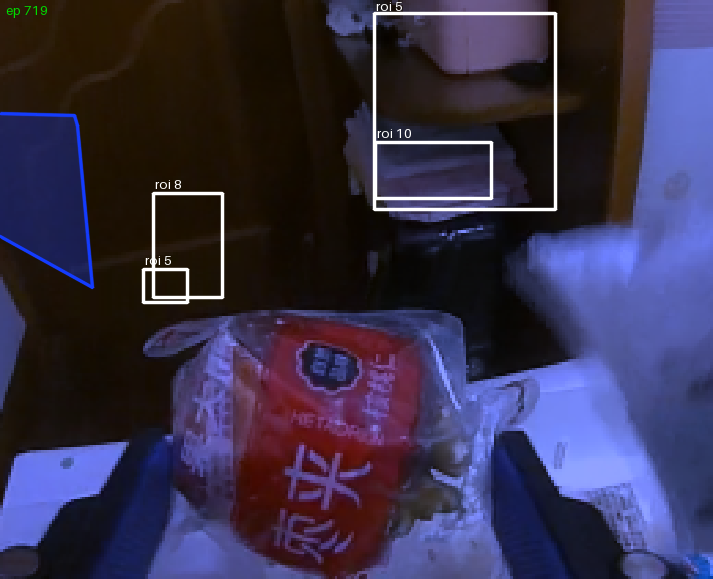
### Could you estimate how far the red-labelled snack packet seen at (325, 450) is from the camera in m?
0.1 m

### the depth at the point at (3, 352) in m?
1.4 m

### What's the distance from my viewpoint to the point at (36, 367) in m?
1.5 m

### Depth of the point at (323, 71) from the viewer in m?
1.3 m

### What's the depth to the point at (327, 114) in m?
1.3 m

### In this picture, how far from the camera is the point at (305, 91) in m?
1.3 m

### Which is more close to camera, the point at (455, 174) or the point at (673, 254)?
the point at (673, 254)

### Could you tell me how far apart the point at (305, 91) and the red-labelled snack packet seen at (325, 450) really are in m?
1.3 m

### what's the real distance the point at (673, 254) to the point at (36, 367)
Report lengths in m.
1.6 m

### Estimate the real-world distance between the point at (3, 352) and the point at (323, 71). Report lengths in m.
1.0 m

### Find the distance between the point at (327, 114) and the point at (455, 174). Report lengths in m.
0.4 m

